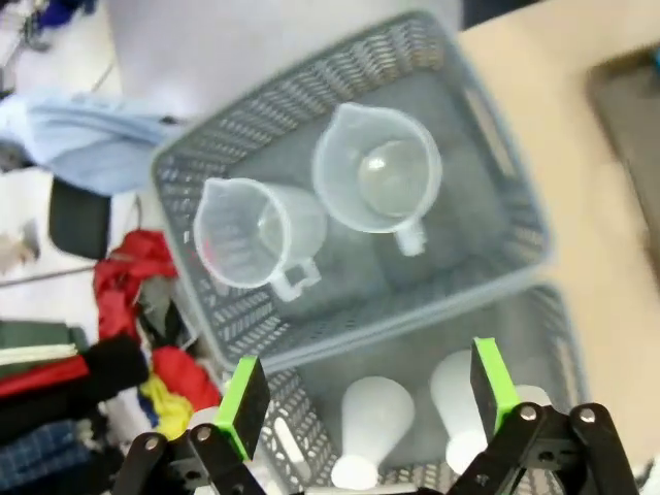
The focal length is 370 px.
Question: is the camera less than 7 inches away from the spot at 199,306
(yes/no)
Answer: No

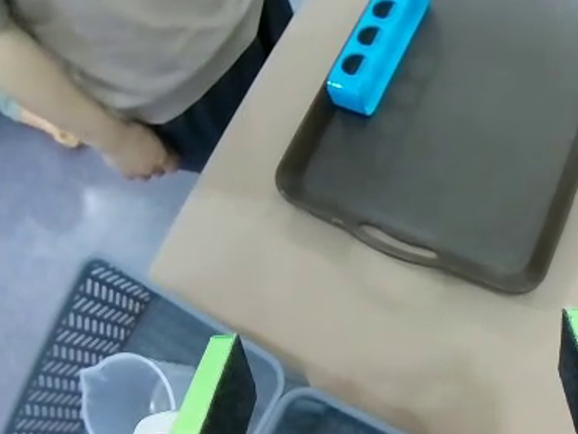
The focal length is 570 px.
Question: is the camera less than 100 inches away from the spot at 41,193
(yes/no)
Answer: Yes

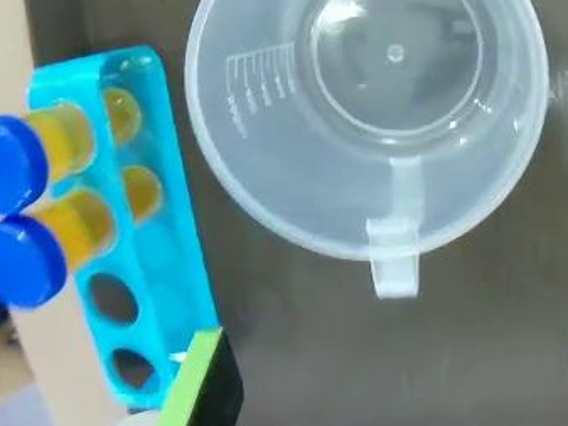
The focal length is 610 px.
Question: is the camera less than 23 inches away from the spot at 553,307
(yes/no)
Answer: Yes

